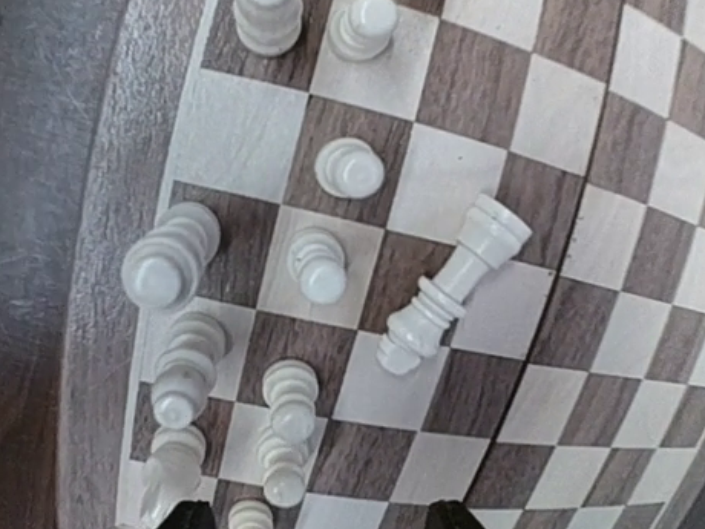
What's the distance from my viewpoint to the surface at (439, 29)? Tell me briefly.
The depth is 5.2 inches.
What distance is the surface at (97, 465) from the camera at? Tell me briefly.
5.9 inches.
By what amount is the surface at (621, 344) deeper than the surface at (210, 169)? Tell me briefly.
1.5 inches more distance.
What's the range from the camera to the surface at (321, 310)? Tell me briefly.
The surface at (321, 310) sits about 5.8 inches away.
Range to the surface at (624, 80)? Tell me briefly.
Maybe 5.7 inches.
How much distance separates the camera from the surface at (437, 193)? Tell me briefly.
It's 5.7 inches away.
